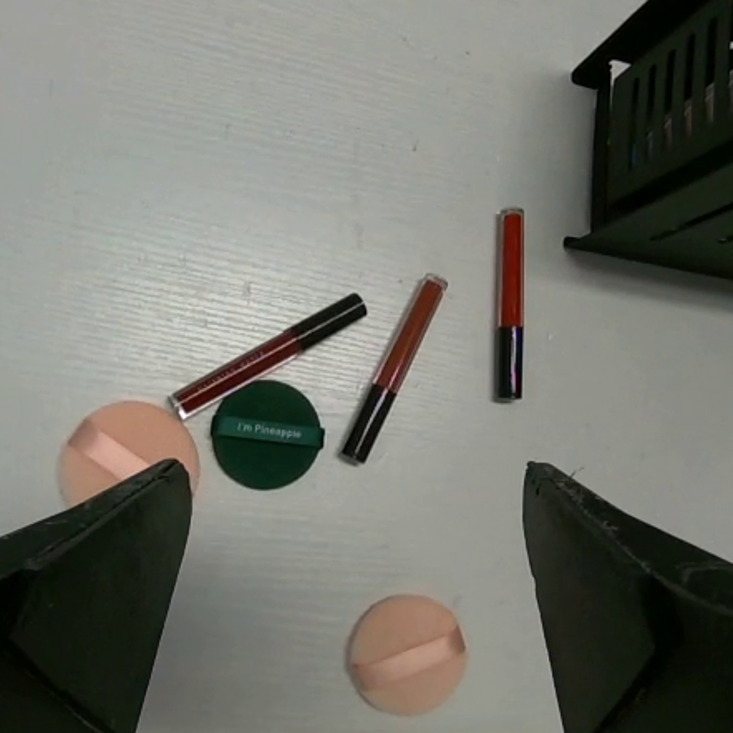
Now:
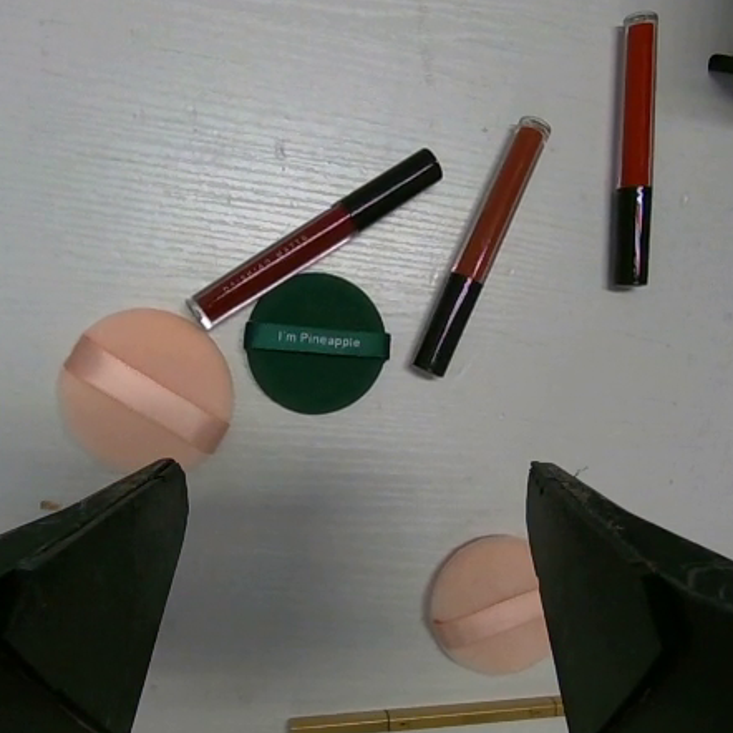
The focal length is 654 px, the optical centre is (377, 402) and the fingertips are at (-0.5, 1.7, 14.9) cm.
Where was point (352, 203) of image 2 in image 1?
[299, 329]
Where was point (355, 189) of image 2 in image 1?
[302, 320]
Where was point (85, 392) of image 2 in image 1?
[82, 463]
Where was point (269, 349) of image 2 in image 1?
[230, 436]
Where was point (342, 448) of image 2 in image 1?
[283, 518]
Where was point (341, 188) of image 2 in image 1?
[291, 318]
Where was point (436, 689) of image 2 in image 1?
[354, 729]
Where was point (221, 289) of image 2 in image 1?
[195, 389]
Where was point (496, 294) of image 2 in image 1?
[407, 402]
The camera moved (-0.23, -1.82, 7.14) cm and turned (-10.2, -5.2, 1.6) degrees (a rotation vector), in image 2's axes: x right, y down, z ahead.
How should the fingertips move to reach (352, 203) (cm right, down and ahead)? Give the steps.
Match in image 1: (299, 329)
Lens distortion: small
With the camera's turn undone = (299, 329) rotated by (10.2, 5.2, -1.6) degrees = (353, 210)
Parallax in y = 210 - 203 = 7 px, too small to triangulate
Depth by eye ≈ 23.7 cm
Right of the camera = (x - centre x) × depth / focal length = (352 - 377) × 23.7 / 654 = -0.9 cm
Down from the camera = (y - centre y) × depth / focal length = (203 - 402) × 23.7 / 654 = -7.2 cm
From the fingertips = (right, down, depth) - fingertips = (-0.9, -7.2, 23.7) - (-0.5, 1.7, 14.9) = (-0.4, -8.9, 8.8) cm
Would closing now pinch that exact spot? no
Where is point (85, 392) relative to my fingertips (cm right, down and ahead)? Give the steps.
Match in image 1: (82, 463)
Lens distortion: small
With the camera's turn undone = (82, 463) rotated by (10.2, 5.2, -1.6) degrees = (151, 353)
Parallax in x = 151 - 85 = 66 px
Pixels from centre = 151 - 377 = -226 px
Depth = (focal length × move right - pixels from centre × move ahead) / parallax = (654 × (-0.23) - (-226) × 7.14) / 66 = (-150.42 - (-1613.64)) / 66 = 1463.22 / 66 = 22.2 cm
Right of the camera = (x - centre x) × depth / focal length = (85 - 377) × 22.2 / 654 = -9.9 cm
Down from the camera = (y - centre y) × depth / focal length = (392 - 402) × 22.2 / 654 = -0.3 cm
From the fingertips = (right, down, depth) - fingertips = (-9.9, -0.3, 22.2) - (-0.5, 1.7, 14.9) = (-9.4, -2.0, 7.3) cm
Would closing now pinch that exact spot? no
